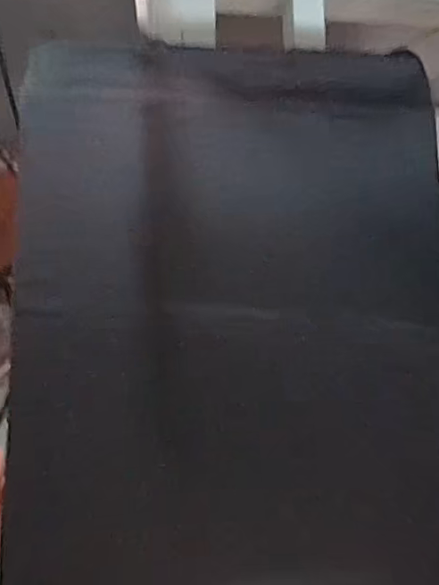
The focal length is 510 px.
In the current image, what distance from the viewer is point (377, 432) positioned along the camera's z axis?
1.561 ft

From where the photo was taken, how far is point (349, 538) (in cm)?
46.2

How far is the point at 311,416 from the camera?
1.567 feet

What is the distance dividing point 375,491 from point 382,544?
0.045 meters

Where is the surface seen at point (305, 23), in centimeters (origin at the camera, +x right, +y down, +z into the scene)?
(10.9, -34.3, 64.9)

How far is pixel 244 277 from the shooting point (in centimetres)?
48.1

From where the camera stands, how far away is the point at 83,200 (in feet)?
1.506

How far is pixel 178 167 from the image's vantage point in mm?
477

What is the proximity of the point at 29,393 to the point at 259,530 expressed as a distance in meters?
0.240

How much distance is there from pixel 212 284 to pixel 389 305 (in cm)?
16.7

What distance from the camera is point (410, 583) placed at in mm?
454

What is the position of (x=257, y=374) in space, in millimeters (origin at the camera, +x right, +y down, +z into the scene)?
(36, 77, 481)

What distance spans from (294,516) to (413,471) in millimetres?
119

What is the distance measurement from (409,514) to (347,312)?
0.630ft

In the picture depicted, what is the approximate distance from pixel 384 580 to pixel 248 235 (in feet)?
1.090

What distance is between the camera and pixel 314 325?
48.0 centimetres

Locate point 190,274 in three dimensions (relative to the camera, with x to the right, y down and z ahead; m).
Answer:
(-0.028, -0.017, 0.481)

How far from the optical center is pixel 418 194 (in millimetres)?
483
